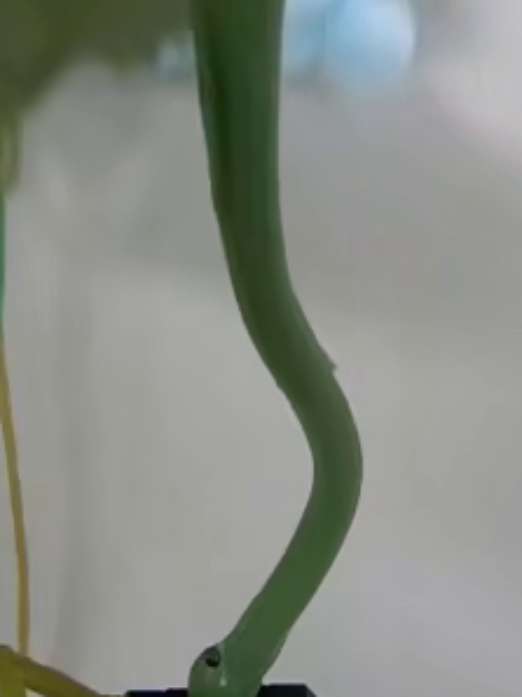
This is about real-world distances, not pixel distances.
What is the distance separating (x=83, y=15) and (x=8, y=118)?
0.113 feet

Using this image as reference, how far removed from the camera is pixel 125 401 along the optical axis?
0.788 ft

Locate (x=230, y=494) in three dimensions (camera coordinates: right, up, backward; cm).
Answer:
(-0.8, -3.6, -23.8)

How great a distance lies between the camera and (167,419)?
0.238m

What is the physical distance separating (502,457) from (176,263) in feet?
0.299

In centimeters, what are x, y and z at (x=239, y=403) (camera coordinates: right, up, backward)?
(-0.6, -1.3, -23.4)

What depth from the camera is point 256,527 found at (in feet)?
0.778

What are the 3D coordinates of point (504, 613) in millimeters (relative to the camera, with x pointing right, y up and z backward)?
(57, -62, -227)

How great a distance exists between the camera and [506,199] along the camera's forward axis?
21.4 centimetres

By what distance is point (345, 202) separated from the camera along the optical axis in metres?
0.222

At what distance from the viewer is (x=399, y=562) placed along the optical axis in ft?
0.757

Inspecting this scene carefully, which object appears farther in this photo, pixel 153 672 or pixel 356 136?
pixel 153 672

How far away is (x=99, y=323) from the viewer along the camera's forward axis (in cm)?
23.9

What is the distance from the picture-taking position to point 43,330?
0.796 ft

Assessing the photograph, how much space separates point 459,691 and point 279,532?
56mm

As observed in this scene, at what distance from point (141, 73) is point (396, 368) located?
97 mm

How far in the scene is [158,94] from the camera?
227mm

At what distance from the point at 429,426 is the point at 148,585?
84 mm

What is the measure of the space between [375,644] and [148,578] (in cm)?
5.9
